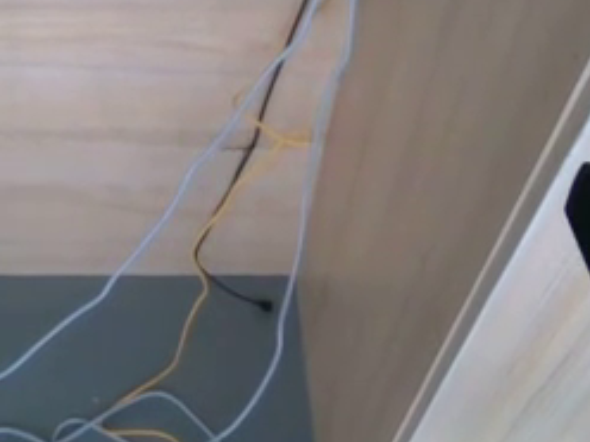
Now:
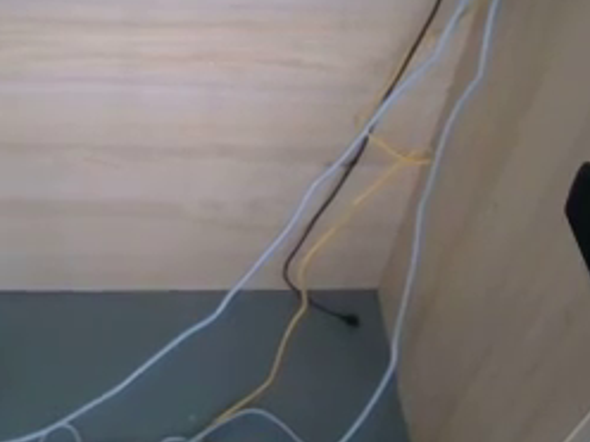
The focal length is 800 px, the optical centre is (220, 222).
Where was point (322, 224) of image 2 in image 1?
[229, 209]
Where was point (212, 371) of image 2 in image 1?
[120, 355]
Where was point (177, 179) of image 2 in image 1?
[78, 162]
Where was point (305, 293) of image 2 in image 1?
[210, 278]
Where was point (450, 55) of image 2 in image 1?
[331, 37]
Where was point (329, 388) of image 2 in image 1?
[235, 373]
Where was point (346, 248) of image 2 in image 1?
[256, 233]
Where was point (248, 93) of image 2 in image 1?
[136, 76]
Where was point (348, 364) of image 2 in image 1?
[257, 350]
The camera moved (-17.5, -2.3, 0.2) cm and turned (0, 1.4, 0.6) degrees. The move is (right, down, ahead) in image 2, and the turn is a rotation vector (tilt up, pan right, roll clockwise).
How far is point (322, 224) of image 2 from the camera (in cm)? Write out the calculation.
In image 1: (229, 209)
Lens distortion: small
Corrected for the turn = (229, 209) rotated by (0, -1.4, -0.6) degrees = (209, 209)
Disparity in x = 209 - 322 = -113 px
Pixels from centre = 209 - 220 = -11 px
Depth = (focal length * move right - pixels from centre * move ahead) / disparity = (800 * (-17.5) - (-11) * 0.2) / (-113) = (-14000 - (-2.2)) / (-113) = -13997.8 / (-113) = 123.9 cm
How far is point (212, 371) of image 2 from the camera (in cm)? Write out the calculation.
In image 1: (120, 355)
Lens distortion: small
Corrected for the turn = (120, 355) rotated by (0, -1.4, -0.6) degrees = (101, 357)
Disparity in x = 101 - 212 = -111 px
Pixels from centre = 101 - 220 = -119 px
Depth = (focal length * move right - pixels from centre * move ahead) / disparity = (800 * (-17.5) - (-119) * 0.2) / (-111) = (-14000 - (-23.8)) / (-111) = -13976.2 / (-111) = 125.9 cm
